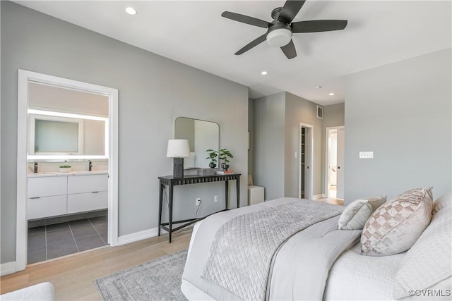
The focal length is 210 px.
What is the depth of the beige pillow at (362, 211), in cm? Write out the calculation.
Endpoints: (338, 228), (386, 196)
Physical size: about 39.2 cm
Size in pixels = sqrt((386 - 338)^2 + (228 - 196)^2) = 58 px
Distance = focal length * physical size / size in pixels = 210 * 39.2 / 58 = 141.9 cm
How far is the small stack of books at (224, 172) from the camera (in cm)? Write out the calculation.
Endpoints: (215, 172), (234, 172)
Physical size: about 32.2 cm
Size in pixels = 234 - 215 = 19 px
Distance = focal length * physical size / size in pixels = 210 * 32.2 / 19 = 355.9 cm
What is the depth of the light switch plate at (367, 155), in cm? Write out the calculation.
Endpoints: (358, 155), (373, 154)
Physical size: about 25.1 cm
Size in pixels = sqrt((373 - 358)^2 + (155 - 154)^2) = 15 px
Distance = focal length * physical size / size in pixels = 210 * 25.1 / 15 = 351.4 cm
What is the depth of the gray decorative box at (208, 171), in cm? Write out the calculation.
Endpoints: (197, 171), (216, 171)
Physical size: about 32.7 cm
Size in pixels = 216 - 197 = 19 px
Distance = focal length * physical size / size in pixels = 210 * 32.7 / 19 = 361.4 cm
